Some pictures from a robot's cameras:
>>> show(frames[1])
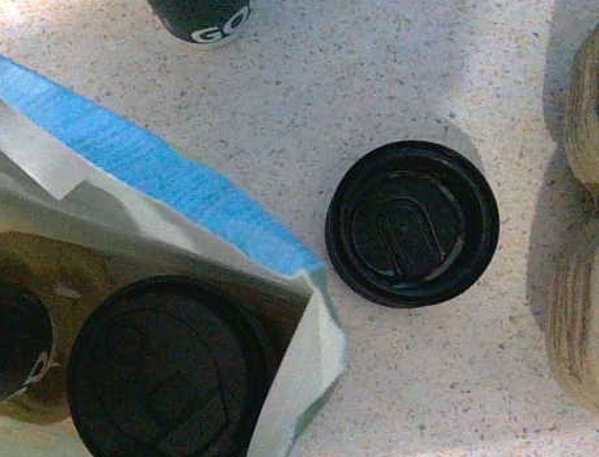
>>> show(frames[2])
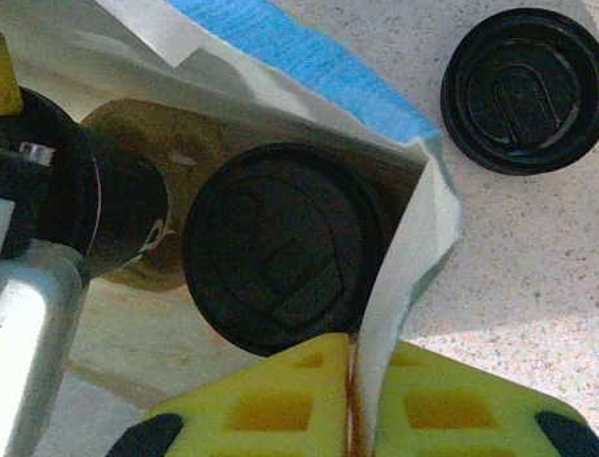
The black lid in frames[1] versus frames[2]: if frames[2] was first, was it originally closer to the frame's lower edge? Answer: no
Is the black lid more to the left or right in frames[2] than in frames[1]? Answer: right
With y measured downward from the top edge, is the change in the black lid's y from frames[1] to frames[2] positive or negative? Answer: negative
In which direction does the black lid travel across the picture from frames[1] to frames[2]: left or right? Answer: right
